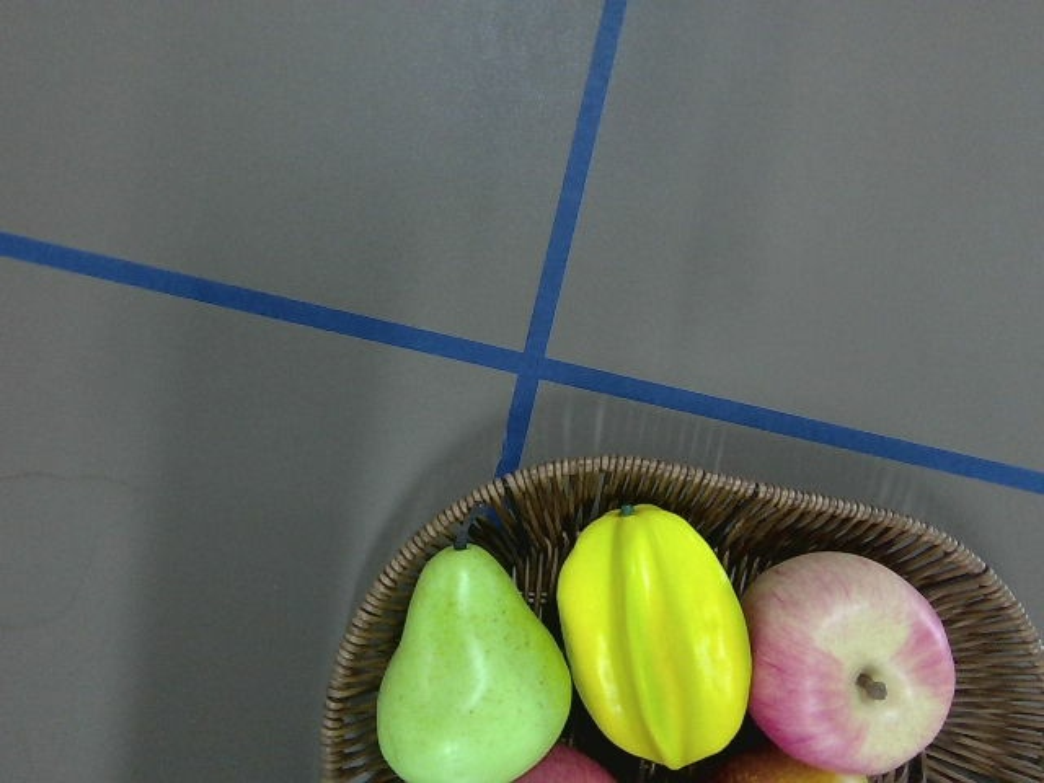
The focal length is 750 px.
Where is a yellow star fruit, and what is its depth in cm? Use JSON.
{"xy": [653, 637], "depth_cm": 28.0}
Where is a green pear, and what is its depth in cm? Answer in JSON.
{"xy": [472, 679], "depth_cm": 27.1}
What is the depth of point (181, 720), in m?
0.334
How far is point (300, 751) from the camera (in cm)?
33.9
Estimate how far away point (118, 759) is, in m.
0.332
